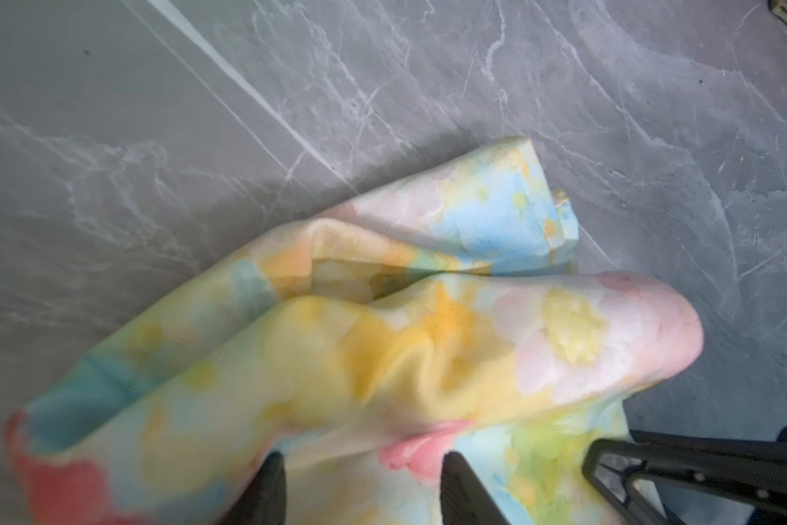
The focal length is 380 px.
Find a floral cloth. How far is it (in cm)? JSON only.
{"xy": [403, 330], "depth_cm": 9.8}
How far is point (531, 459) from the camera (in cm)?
13.6
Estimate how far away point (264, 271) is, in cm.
10.2
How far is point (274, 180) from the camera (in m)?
0.121
